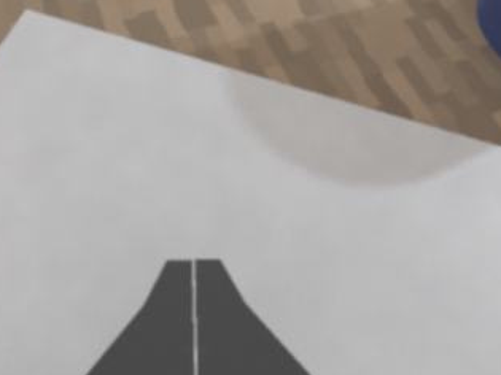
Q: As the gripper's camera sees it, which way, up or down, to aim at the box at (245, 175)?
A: Looks like up.
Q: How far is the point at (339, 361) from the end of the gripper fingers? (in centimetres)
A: Around 5.5 centimetres, I'd say.
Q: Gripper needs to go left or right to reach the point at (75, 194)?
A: I'd say left.
